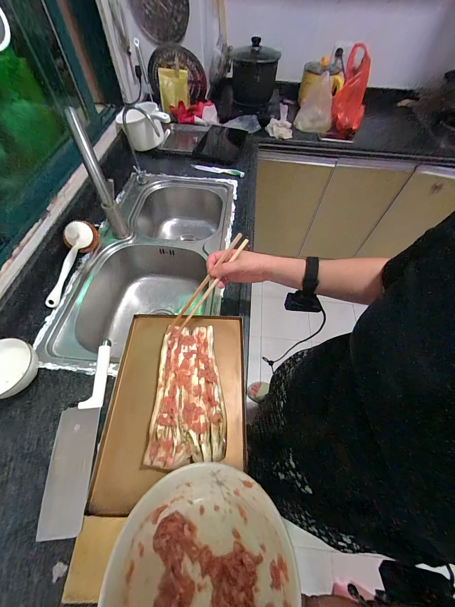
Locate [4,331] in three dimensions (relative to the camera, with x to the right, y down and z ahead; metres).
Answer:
(-0.471, 0.059, 0.500)

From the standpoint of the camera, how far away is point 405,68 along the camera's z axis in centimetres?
108.0

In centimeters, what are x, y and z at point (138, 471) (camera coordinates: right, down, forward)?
(-14.7, 27.9, 39.3)

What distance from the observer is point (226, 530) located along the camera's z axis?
299 millimetres

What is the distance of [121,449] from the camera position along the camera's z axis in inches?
15.87

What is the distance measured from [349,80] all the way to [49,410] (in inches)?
63.71

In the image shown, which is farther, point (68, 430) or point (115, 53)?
point (115, 53)

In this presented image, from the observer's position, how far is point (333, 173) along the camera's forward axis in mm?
1101

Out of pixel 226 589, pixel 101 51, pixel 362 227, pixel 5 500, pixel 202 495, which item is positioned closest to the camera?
pixel 226 589

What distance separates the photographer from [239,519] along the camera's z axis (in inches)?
12.05

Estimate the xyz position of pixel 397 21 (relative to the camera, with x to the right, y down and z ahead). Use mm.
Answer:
(707, -1169, 982)

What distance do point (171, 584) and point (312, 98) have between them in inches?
55.84

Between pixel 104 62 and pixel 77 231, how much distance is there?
0.717 m

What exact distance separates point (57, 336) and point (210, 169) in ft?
2.393

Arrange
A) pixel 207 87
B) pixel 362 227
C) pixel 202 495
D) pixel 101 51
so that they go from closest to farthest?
pixel 202 495, pixel 101 51, pixel 207 87, pixel 362 227

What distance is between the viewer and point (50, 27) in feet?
2.003

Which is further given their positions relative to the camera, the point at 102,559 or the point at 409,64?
the point at 409,64

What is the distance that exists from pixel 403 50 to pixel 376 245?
2.775 ft

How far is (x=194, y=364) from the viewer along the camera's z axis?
0.469 metres

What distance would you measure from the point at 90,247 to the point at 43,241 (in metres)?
0.106

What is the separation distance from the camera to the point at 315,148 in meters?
1.015

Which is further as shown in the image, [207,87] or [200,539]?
[207,87]

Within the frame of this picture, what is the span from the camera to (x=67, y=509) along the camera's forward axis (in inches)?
14.64
